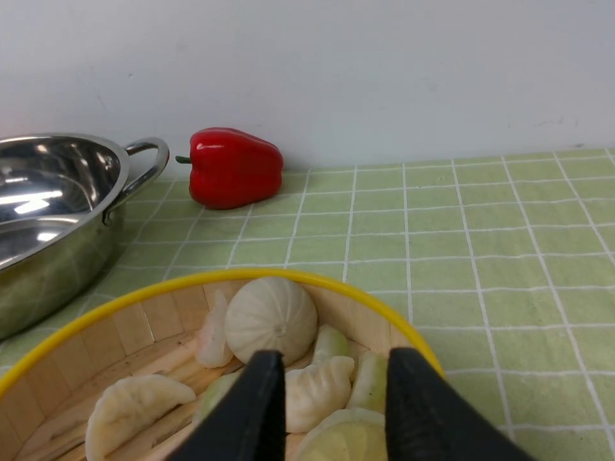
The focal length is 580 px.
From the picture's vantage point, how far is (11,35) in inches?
21.86

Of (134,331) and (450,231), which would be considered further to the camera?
(450,231)

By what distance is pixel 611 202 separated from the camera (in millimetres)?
471

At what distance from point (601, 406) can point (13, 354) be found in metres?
0.368

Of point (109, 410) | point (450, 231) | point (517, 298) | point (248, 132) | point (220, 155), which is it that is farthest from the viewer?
point (248, 132)

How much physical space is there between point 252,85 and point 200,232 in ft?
0.504

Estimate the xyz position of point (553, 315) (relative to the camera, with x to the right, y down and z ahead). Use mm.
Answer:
(156, 54, 366)

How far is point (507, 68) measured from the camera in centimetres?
52.5

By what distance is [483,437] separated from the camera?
0.263 feet

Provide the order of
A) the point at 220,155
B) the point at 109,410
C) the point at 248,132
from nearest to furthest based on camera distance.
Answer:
1. the point at 109,410
2. the point at 220,155
3. the point at 248,132

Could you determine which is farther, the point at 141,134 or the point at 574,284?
the point at 141,134

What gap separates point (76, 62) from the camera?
56.5 cm

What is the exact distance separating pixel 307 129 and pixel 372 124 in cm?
6.5

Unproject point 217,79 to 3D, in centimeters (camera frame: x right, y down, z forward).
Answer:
(-8.6, -14.5, 56.0)

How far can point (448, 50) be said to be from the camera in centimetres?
52.2

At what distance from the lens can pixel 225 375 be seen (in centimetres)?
32.6

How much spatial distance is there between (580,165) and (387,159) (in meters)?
0.178

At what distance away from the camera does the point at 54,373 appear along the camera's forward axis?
314mm

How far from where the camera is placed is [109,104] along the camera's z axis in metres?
0.587

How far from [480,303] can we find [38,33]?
0.465 metres

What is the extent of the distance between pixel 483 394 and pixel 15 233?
43.6 centimetres

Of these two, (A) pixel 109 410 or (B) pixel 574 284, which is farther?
(B) pixel 574 284

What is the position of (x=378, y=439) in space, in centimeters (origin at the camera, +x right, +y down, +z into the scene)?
(2.9, 8.4, 23.1)
